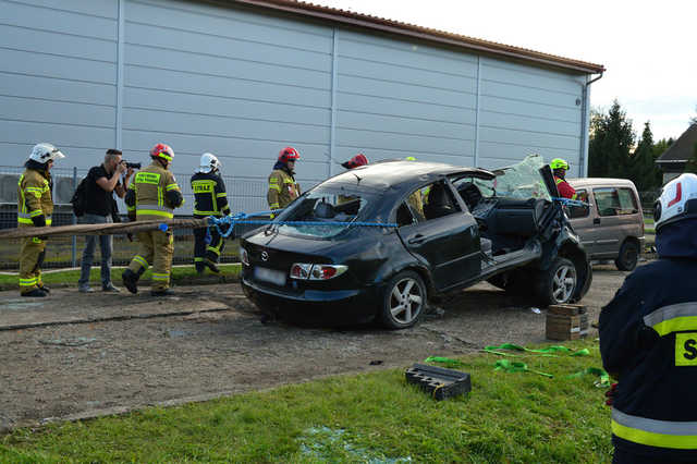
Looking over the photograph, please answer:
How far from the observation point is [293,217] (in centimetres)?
741

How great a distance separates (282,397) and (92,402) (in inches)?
52.0

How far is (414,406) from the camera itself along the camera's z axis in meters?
4.21

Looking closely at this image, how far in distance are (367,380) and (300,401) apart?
25.8 inches

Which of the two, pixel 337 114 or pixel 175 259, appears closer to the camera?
pixel 175 259

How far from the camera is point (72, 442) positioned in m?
3.51

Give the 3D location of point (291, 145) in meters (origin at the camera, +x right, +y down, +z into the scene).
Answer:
(-1.52, -2.31, 16.70)

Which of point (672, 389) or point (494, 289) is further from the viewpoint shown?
point (494, 289)

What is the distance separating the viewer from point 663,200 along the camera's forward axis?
2.48 metres

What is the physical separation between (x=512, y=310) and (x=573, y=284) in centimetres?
97

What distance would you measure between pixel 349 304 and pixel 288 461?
2.97 m

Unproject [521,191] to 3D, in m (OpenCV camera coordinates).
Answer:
(2.36, -0.56, 8.56)

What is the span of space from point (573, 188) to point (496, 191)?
324 cm

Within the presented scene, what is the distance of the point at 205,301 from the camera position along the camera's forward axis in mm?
8312

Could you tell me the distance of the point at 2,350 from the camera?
561cm

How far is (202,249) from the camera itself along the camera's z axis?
10461 mm

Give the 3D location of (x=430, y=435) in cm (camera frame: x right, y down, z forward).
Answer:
(50, 123, 380)

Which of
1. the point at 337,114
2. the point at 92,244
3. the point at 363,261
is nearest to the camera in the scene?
the point at 363,261

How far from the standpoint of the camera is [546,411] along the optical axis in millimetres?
4281

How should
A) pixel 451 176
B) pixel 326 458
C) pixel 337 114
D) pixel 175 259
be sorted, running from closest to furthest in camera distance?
1. pixel 326 458
2. pixel 451 176
3. pixel 175 259
4. pixel 337 114

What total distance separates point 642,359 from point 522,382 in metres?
2.46

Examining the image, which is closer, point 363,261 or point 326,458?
point 326,458

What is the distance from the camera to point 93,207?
29.3 feet
